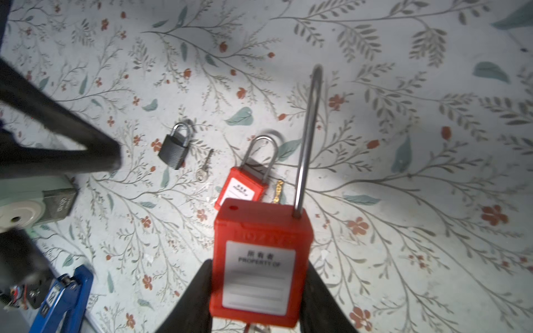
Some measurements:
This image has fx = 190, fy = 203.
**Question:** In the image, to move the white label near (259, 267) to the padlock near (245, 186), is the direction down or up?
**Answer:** Up

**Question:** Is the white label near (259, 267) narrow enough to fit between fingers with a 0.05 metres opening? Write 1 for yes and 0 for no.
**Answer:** 1

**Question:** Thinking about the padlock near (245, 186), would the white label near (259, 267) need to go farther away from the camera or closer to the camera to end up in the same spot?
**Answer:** Farther

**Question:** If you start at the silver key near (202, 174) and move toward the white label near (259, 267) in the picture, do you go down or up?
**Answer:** Down

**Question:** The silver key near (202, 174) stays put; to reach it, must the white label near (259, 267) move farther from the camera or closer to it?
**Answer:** Farther

